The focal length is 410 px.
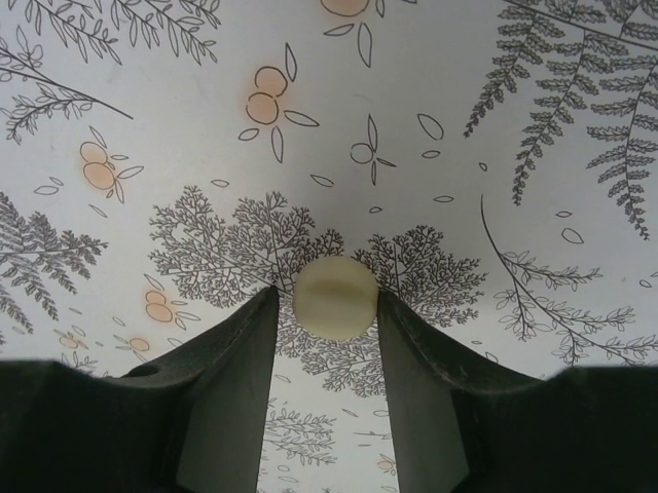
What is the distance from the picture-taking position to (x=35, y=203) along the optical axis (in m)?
0.14

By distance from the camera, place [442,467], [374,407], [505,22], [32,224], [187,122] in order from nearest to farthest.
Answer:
[442,467] → [505,22] → [187,122] → [32,224] → [374,407]

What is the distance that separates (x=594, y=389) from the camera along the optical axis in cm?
3.3

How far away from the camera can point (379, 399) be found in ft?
0.59

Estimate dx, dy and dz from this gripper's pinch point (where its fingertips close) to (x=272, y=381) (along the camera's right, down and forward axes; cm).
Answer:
(-2.4, 4.2, 3.1)

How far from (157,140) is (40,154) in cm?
4.2

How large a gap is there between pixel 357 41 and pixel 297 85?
0.065 ft

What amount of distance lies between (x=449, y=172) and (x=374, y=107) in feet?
0.10

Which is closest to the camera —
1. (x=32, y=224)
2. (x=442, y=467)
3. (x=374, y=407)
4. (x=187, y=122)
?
(x=442, y=467)

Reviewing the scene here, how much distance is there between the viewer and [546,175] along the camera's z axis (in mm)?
119

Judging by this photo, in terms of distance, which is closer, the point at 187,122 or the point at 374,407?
the point at 187,122

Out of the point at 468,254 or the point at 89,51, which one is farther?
the point at 468,254

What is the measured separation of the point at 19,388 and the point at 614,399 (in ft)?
0.16

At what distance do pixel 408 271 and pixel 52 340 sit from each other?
160 millimetres

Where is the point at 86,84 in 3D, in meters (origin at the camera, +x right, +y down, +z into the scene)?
(-0.071, -0.047, 0.117)

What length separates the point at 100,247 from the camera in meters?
0.15

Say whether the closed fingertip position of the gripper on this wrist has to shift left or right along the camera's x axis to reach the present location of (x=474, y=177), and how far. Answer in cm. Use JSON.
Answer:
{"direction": "right", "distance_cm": 4.5}

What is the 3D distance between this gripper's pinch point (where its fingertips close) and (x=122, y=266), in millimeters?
78

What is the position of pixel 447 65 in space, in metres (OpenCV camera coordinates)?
(0.031, -0.047, 0.106)

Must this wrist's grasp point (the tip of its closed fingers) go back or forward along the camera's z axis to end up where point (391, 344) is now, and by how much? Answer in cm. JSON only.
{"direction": "back", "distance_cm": 3.6}

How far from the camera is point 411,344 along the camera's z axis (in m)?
0.09

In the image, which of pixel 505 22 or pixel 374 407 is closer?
pixel 505 22

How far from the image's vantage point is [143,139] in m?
0.12

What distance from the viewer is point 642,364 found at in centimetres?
16.0

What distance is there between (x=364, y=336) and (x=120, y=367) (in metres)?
0.12

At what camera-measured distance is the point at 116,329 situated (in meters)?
0.17

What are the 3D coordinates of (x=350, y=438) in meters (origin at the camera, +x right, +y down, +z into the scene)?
(0.009, 0.095, 0.199)
